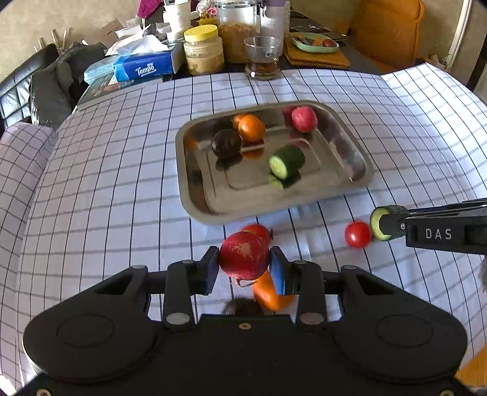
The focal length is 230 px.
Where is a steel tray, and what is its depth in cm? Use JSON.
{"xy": [198, 195], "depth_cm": 27.8}
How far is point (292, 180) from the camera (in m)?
0.308
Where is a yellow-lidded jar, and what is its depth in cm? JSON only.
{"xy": [203, 50], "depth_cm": 40.8}
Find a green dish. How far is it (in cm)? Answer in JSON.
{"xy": [313, 43], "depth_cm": 49.5}
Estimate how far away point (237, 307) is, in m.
0.195
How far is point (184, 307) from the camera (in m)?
0.066
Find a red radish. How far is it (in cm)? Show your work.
Position in the image: (244, 255)
Edges: (243, 280), (246, 230)
Span in pixels = sqrt((246 - 243)^2 + (280 - 230)^2) = 50 px
Physical span ≈ 3.3 cm
Depth = focal length * physical span / span in pixels = 230 * 3.3 / 50 = 15.2 cm
